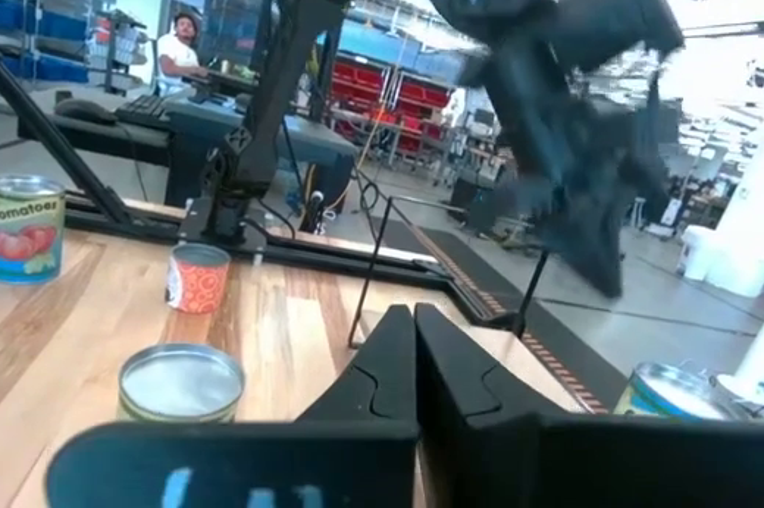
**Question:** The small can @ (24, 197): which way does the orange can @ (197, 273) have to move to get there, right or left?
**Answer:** left

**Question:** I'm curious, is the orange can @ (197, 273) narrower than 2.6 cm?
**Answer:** nope

